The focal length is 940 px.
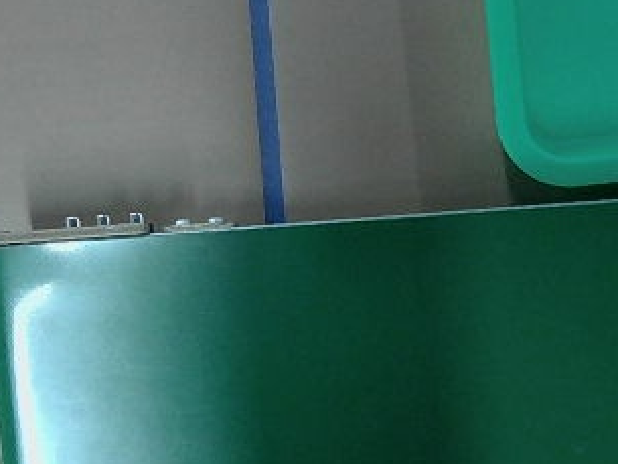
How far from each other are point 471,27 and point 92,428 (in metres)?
0.282

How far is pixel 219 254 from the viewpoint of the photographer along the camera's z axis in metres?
0.423

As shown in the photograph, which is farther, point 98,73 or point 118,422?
point 98,73

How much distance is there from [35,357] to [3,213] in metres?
0.102

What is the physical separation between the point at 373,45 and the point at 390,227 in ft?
0.392

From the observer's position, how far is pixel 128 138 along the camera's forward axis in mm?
491

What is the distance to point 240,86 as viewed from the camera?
494mm

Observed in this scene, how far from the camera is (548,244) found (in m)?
0.433

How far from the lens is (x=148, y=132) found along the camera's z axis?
0.492 metres

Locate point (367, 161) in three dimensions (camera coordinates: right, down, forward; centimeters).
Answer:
(3.1, -3.7, 49.9)

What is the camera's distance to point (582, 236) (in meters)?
0.434

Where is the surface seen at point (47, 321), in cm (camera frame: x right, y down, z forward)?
(-11.8, 4.0, 41.9)

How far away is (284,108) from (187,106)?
0.168 ft

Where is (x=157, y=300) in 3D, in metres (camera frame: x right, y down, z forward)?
(-0.069, 0.031, 0.422)

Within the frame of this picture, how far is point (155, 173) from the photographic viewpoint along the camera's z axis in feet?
1.615

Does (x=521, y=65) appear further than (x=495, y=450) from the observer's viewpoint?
Yes

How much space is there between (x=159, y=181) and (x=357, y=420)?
165mm

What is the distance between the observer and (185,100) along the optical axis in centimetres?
49.3

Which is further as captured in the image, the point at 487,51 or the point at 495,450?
the point at 487,51

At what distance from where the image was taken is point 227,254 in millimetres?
423

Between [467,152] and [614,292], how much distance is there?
0.368 ft
